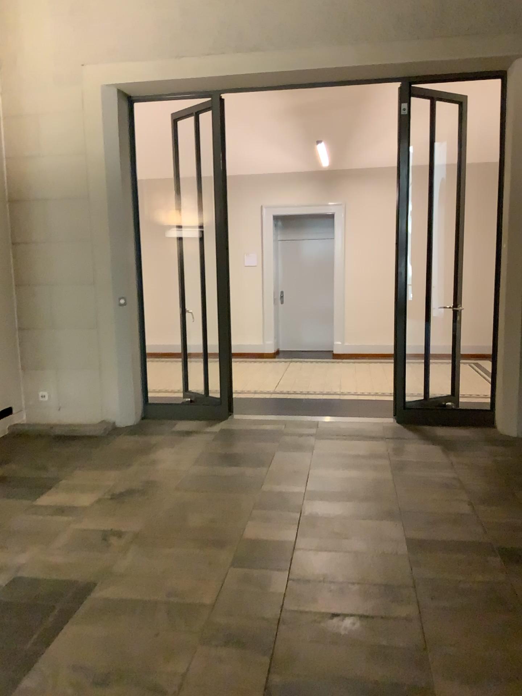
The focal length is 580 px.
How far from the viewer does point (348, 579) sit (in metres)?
2.78

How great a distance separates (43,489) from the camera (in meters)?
4.00

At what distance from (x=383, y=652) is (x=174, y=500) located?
1831 millimetres

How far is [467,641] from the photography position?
2.31m

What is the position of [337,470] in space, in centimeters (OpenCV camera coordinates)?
(56, 95, 421)

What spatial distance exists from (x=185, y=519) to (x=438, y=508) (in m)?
1.54

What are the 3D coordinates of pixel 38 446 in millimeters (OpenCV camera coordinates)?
(-1880, 895, 4902)

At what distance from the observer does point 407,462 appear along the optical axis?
4340 mm

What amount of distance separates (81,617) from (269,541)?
3.47 ft

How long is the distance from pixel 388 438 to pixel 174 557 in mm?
2472

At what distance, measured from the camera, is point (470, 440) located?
478cm

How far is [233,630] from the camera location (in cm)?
243

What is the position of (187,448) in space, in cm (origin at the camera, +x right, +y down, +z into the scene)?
(-60, 89, 478)

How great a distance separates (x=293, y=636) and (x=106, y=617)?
0.83 m

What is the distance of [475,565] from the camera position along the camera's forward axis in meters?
2.87

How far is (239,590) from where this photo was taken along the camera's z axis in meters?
2.72

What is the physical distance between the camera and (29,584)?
282cm
